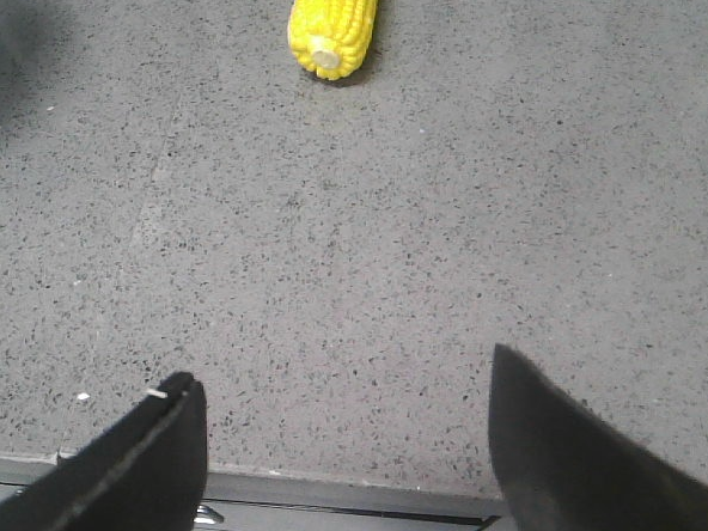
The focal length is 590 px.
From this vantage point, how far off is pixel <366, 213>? about 12.9 in
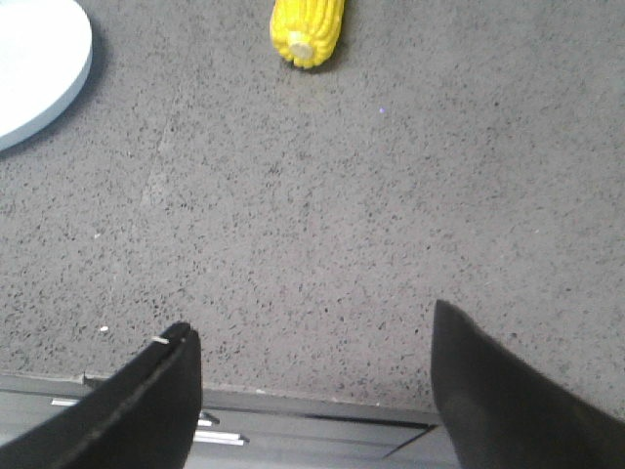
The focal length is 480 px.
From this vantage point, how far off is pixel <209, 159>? about 13.1 in
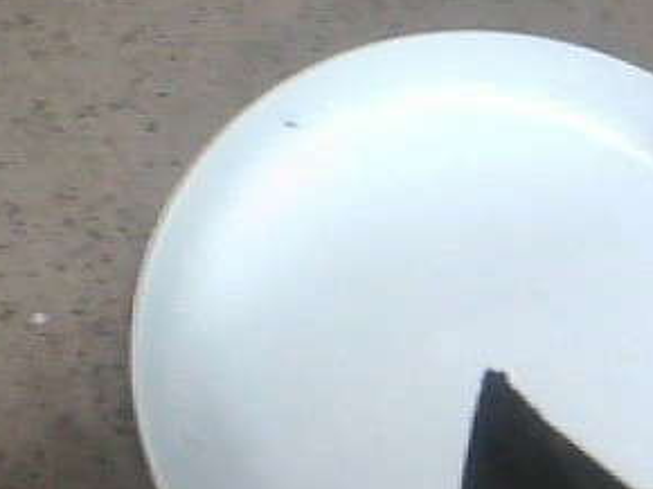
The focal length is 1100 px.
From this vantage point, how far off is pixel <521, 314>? about 12.0 in
